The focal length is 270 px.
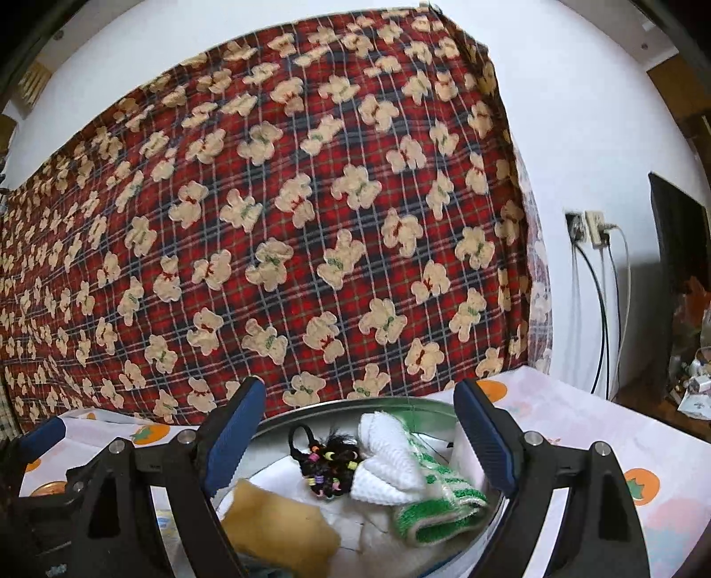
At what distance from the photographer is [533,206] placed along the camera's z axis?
38.2cm

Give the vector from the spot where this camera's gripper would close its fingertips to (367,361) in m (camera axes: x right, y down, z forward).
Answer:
(0.013, 0.052, 0.302)

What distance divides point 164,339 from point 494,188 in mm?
636

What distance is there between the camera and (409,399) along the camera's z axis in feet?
1.002

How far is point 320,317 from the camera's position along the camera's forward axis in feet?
1.334

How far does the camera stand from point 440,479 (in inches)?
5.89

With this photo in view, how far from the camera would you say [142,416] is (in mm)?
393

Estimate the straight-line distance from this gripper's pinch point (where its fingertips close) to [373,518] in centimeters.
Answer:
12.0

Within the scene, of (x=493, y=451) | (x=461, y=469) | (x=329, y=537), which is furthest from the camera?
(x=461, y=469)

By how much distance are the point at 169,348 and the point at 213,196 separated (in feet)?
0.855

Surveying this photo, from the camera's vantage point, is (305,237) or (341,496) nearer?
(341,496)

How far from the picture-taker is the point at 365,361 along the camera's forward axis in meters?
0.431

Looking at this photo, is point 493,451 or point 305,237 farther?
point 305,237

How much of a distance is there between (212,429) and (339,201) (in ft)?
1.209

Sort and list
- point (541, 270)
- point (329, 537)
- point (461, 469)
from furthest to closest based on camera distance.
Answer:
point (541, 270) → point (461, 469) → point (329, 537)

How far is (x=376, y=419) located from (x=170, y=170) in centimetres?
48.6

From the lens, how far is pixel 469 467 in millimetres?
169

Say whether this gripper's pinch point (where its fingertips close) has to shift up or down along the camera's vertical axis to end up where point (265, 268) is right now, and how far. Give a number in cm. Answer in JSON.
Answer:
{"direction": "up", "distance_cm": 9.1}

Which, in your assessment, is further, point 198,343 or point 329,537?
point 198,343

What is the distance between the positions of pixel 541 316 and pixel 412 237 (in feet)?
0.899

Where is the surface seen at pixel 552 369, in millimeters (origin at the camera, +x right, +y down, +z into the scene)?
(424, 137, 477)

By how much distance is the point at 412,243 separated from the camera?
0.417 m

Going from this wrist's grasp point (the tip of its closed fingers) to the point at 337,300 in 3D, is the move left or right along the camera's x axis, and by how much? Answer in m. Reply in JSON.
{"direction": "left", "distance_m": 0.033}

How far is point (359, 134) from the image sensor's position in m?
0.376

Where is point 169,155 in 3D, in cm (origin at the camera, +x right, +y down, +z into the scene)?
(-33.9, -27.2, 34.7)

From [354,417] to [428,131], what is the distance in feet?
1.550

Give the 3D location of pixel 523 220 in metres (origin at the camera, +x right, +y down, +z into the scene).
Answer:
(0.288, -0.149, 0.396)
